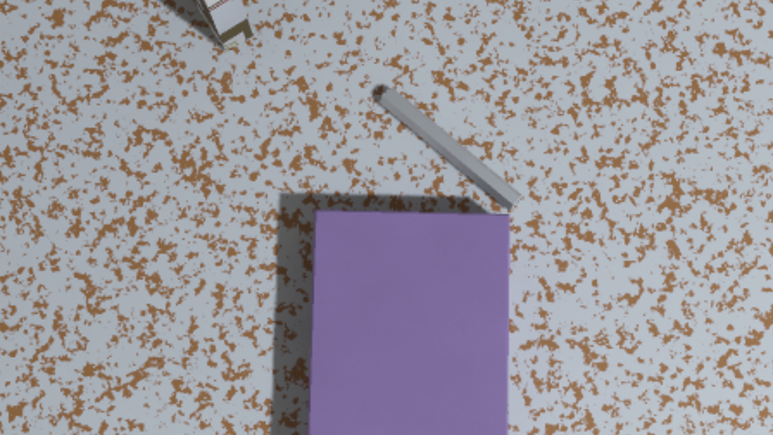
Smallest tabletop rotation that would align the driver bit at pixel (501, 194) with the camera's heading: 49°
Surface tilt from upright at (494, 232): 90°
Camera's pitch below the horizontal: 79°
